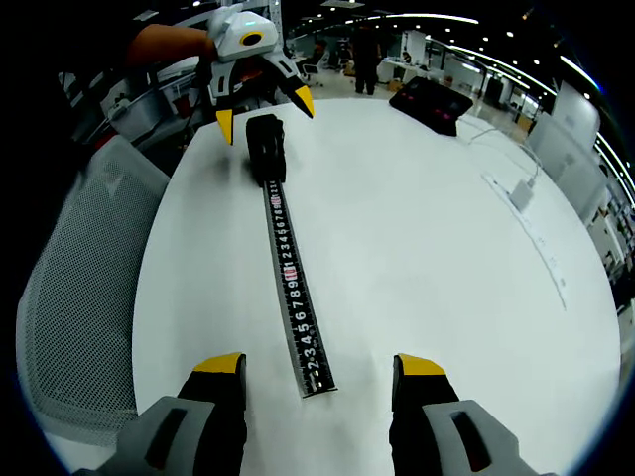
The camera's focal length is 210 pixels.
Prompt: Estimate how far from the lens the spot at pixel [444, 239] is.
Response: It's 210 millimeters away.

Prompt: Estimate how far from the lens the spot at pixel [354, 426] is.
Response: It's 119 millimeters away.

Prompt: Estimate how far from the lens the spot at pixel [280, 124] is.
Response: It's 251 millimeters away.

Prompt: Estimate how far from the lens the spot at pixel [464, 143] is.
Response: It's 357 millimeters away.

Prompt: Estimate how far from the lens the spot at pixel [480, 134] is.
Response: It's 391 millimeters away.

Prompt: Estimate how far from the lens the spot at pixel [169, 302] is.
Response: It's 177 millimeters away.

